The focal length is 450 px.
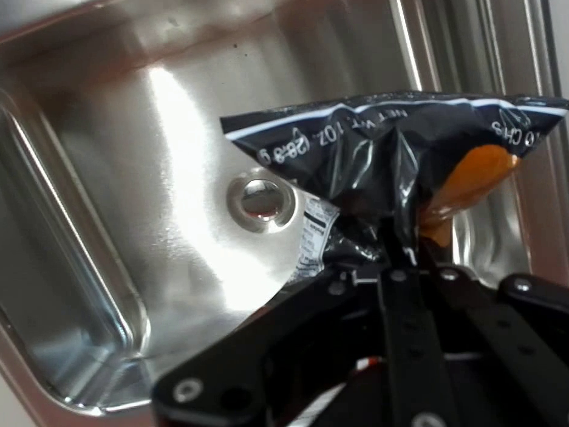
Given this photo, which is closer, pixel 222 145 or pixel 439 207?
pixel 439 207

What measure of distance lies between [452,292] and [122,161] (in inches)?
15.32

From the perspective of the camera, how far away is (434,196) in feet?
0.44

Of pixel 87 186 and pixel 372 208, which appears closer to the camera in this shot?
pixel 372 208

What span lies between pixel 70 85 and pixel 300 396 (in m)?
0.39

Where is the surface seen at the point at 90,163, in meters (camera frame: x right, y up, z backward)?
(-0.184, 0.047, -0.439)

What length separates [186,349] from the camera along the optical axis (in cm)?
48.4

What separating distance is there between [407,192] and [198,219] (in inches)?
13.77

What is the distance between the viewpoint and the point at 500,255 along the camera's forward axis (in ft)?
1.21

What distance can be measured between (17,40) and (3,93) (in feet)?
0.29

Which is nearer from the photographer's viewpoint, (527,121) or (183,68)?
(527,121)

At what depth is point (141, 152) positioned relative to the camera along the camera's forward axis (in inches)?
17.25

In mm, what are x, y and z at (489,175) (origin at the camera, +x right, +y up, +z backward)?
(64, 12, -134)

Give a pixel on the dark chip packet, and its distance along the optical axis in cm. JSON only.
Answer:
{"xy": [387, 152], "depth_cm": 13.3}

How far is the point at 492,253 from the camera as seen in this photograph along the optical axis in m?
0.38

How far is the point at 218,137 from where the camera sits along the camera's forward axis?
422mm

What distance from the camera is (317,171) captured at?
0.438 feet

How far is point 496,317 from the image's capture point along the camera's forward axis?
96 millimetres
